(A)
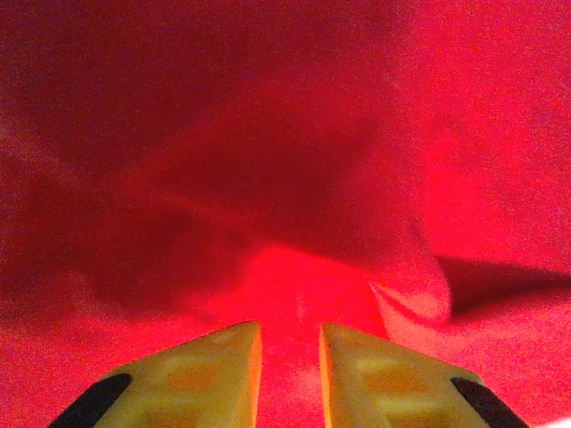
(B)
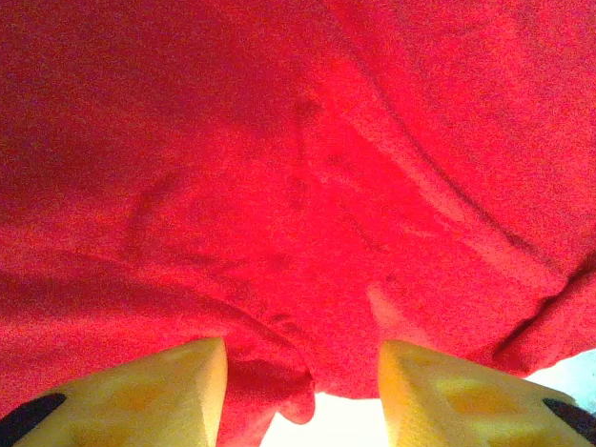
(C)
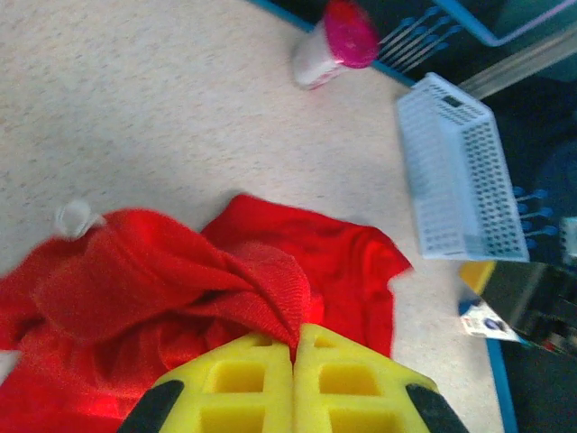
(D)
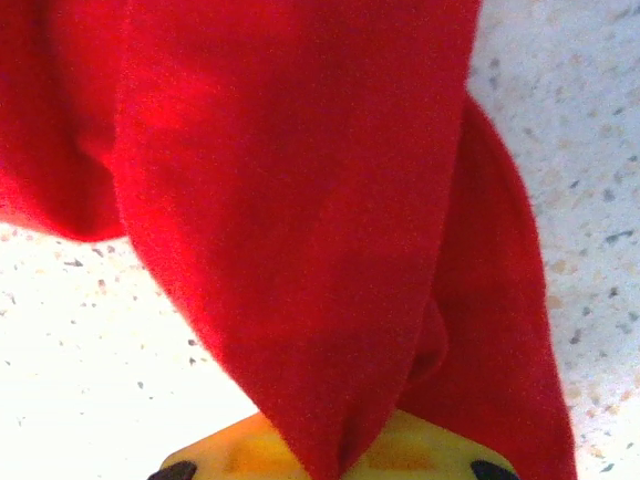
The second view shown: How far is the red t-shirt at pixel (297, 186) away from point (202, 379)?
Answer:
approx. 100 mm
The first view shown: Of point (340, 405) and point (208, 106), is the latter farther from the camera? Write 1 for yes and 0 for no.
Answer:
1
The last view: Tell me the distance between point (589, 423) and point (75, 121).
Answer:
approx. 139 mm
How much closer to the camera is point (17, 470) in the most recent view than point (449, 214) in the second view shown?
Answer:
77 mm
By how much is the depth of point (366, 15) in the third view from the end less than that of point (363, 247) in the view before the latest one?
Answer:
333 mm
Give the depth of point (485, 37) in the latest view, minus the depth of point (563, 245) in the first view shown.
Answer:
-99 mm
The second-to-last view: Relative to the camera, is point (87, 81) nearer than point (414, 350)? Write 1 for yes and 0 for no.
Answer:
1
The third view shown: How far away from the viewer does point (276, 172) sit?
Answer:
approx. 458 mm
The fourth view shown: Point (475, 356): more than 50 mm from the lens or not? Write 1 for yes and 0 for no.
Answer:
1
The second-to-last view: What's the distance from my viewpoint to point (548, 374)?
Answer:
approx. 639 mm
